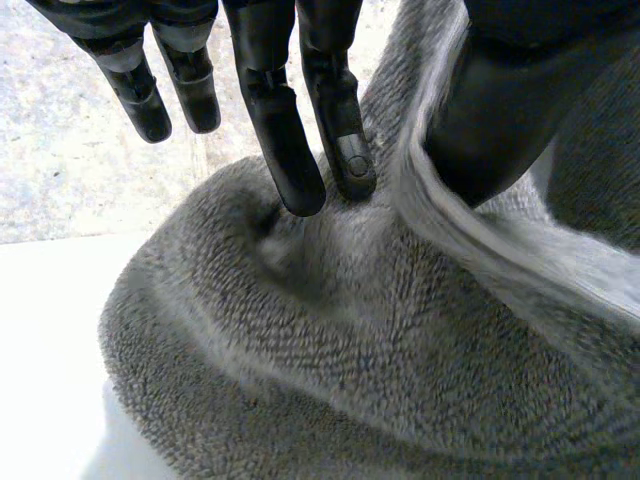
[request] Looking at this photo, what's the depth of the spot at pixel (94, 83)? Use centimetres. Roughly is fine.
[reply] 57 centimetres
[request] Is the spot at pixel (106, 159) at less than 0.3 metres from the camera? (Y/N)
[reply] N
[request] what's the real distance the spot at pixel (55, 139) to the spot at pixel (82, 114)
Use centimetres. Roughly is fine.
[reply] 5 centimetres
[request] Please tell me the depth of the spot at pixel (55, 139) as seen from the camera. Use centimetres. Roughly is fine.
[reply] 57 centimetres
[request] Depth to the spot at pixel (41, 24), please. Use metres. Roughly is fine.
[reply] 0.54 metres
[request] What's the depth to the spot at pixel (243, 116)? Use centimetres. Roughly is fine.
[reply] 66 centimetres
